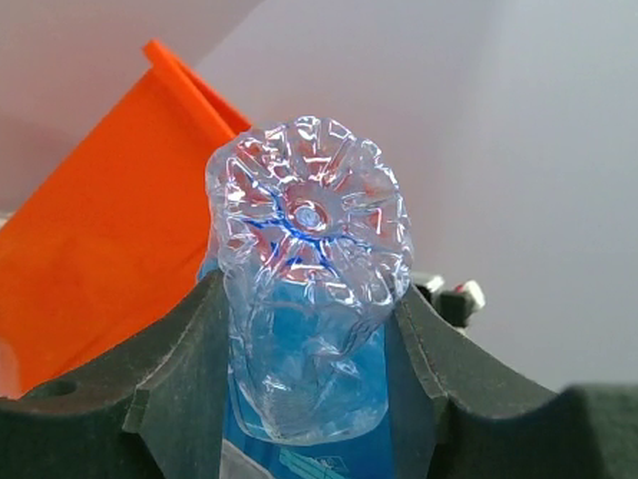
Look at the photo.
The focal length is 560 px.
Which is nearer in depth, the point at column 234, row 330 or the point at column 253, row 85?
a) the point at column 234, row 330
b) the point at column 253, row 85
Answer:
a) the point at column 234, row 330
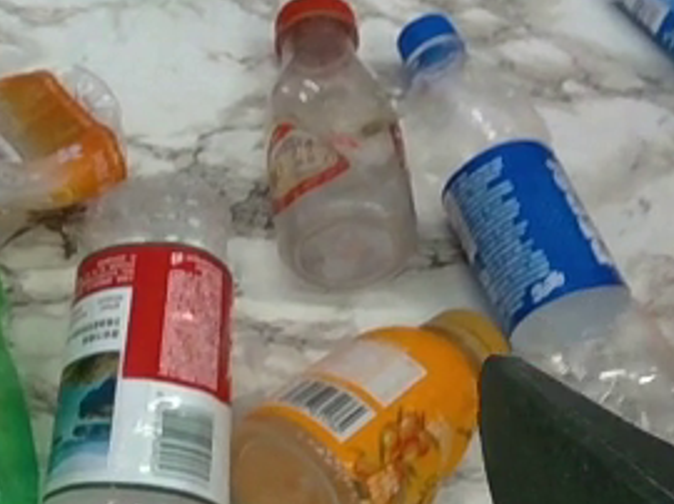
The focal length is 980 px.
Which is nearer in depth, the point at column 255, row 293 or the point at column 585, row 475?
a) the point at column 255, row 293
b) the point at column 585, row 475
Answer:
b) the point at column 585, row 475
